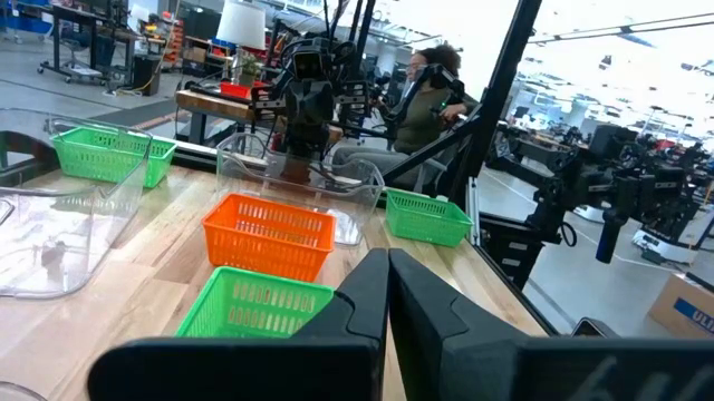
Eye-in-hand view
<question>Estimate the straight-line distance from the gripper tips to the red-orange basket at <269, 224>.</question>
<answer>About 43.1 cm</answer>
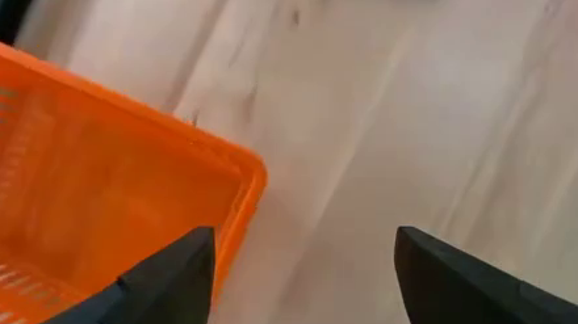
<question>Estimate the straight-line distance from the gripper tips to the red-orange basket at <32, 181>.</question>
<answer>About 17.9 cm</answer>
